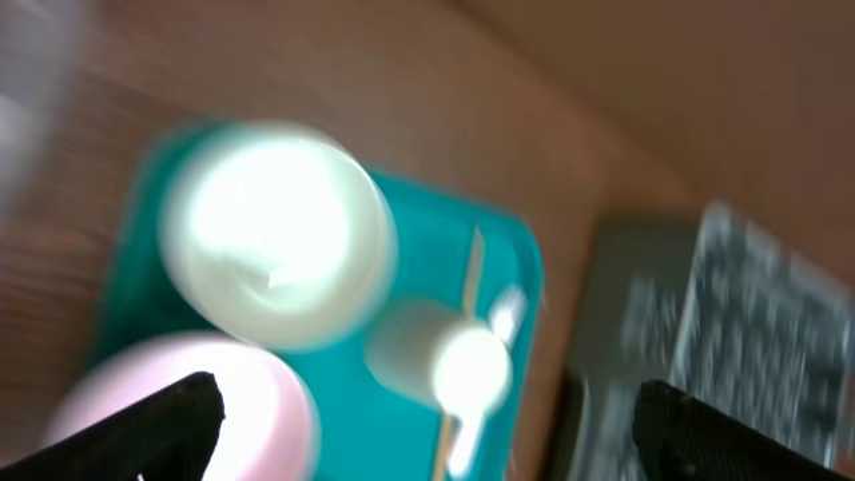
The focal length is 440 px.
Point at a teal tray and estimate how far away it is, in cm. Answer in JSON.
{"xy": [378, 428], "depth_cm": 32.0}
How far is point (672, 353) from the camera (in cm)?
33.7
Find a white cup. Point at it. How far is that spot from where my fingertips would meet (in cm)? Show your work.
Where the fingertips would meet: at (425, 395), depth ≈ 9.5 cm
White cup: at (281, 239), depth ≈ 27.2 cm
Ahead = object depth - fingertip depth = 27.2 - 9.5 = 17.7 cm
Right of the fingertips ≈ -9.2 cm
Down from the fingertips ≈ -3.5 cm
Distance = sqrt(ahead^2 + right^2 + down^2) = sqrt(17.7^2 + (-9.2)^2 + (-3.5)^2) = 20.3 cm
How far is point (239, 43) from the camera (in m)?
0.27
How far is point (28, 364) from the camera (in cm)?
22.5
